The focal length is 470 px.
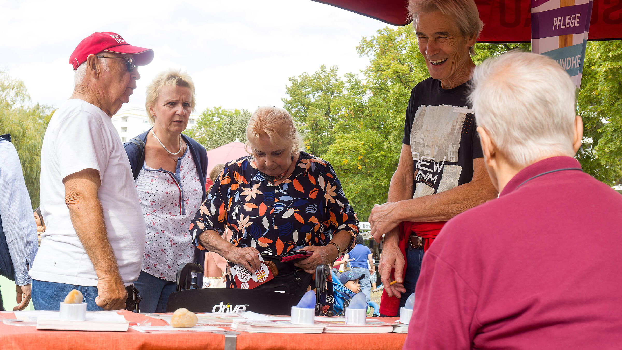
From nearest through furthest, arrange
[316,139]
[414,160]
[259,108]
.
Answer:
[414,160] → [259,108] → [316,139]

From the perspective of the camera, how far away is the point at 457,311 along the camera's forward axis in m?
0.99

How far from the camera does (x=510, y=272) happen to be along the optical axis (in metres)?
0.94

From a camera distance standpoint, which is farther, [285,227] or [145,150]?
[145,150]

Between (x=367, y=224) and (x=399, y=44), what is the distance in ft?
29.3

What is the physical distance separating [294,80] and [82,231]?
114 ft

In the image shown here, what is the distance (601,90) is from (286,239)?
532 inches

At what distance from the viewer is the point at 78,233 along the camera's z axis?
1986mm

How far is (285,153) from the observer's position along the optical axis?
2.98 metres

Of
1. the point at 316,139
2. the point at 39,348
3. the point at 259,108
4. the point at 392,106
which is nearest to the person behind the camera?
the point at 39,348

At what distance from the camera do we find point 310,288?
9.66ft

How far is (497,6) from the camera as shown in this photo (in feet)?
10.6

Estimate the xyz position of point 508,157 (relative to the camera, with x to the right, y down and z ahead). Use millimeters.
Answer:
(467, -41, 1112)

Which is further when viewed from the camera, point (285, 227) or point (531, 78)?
point (285, 227)

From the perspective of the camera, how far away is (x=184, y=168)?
349 centimetres

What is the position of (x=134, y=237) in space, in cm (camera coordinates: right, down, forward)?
(-83, 29, 221)

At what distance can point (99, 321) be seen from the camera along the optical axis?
4.93 ft

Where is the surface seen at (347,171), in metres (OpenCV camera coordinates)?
(1.77, -0.18, 22.56)

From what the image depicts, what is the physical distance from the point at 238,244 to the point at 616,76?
13.5 meters

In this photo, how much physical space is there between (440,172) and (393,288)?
2.04 ft

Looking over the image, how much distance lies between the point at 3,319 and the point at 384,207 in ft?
5.33

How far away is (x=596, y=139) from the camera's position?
1608 centimetres

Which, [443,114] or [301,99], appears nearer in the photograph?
[443,114]
